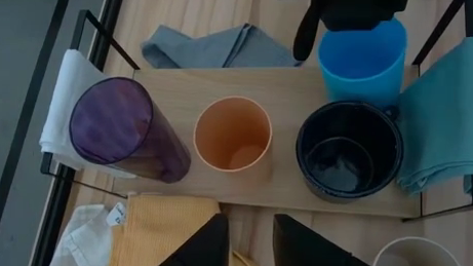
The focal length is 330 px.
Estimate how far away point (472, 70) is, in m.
0.274
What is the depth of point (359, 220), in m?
0.434
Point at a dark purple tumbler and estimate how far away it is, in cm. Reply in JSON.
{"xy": [124, 138], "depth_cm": 37.8}
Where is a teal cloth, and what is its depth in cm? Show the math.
Location: (238, 47)
Endpoints: (142, 47), (280, 44)
Apparent size = √((280 − 142)² + (47 − 44)²) = 138 px
True size ≈ 22.4 cm
Depth = focal length × true size ÷ apparent size = 330 × 22.4 ÷ 138 = 53.6 cm
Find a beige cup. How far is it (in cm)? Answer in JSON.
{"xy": [414, 259], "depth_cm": 38.2}
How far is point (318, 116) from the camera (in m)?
0.347
